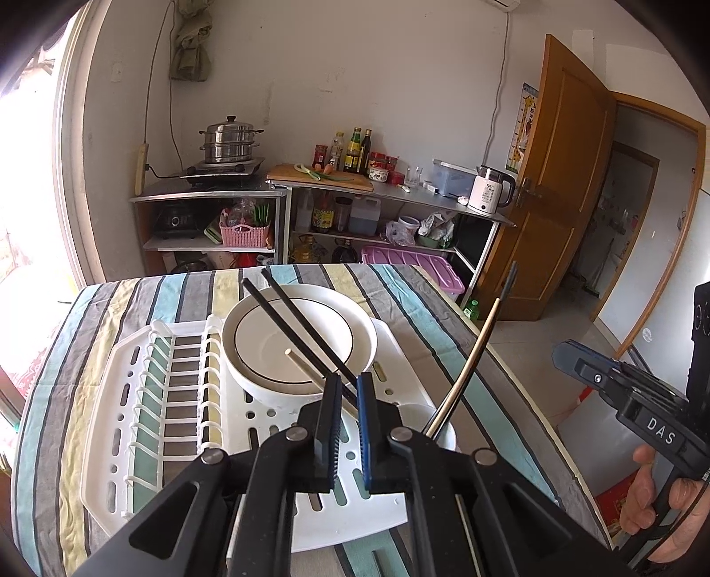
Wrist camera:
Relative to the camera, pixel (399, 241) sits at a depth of 1.47 metres.
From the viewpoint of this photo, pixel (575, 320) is 2.04 metres away.
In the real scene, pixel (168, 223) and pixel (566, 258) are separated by 2.47 metres, point to point.
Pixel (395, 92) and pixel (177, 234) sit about 1.35 metres from each other.
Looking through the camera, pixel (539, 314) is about 1.81 metres away.
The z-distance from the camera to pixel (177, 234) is 1.08 metres.
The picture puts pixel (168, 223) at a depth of 1.05 metres.
